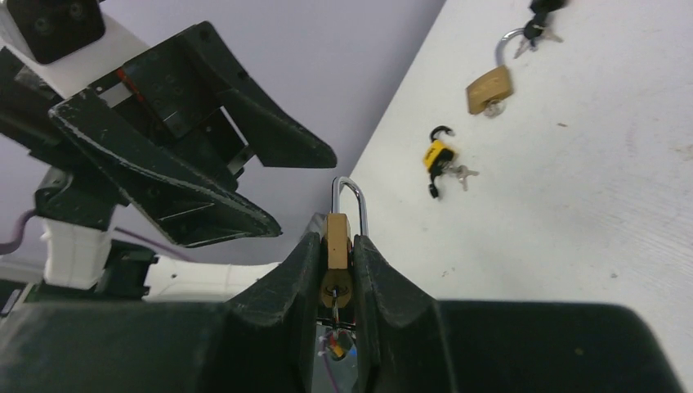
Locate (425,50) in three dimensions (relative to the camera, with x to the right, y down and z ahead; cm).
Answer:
(16.6, -29.6, 72.1)

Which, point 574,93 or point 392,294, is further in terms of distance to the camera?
point 574,93

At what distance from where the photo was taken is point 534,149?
44.3cm

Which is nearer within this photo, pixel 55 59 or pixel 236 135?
pixel 55 59

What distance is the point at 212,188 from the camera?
17.8cm

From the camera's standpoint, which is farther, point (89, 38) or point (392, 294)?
point (89, 38)

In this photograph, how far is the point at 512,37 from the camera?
1.758ft

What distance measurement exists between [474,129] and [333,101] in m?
0.331

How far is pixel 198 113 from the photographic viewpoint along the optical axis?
22.5 centimetres

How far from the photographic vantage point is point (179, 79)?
0.217 meters

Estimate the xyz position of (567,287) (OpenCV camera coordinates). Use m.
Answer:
(0.228, 0.094, 0.359)

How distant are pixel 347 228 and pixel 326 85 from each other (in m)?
0.652

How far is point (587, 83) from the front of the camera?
0.414 meters

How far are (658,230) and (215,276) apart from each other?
0.522 metres

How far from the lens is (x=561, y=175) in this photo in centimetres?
40.3

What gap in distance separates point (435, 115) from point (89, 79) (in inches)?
20.88

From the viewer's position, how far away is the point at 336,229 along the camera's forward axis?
0.139 meters

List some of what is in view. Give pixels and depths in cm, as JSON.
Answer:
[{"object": "yellow padlock", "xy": [440, 154], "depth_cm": 54.0}]
